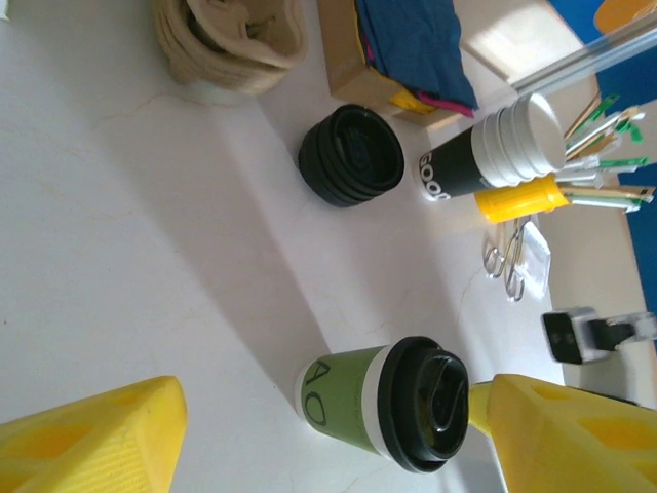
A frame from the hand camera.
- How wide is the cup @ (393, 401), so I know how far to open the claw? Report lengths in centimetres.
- About 8.2 centimetres across.
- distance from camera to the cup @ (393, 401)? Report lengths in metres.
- Estimated at 0.255 metres.
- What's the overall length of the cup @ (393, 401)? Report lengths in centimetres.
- Probably 12.5 centimetres.
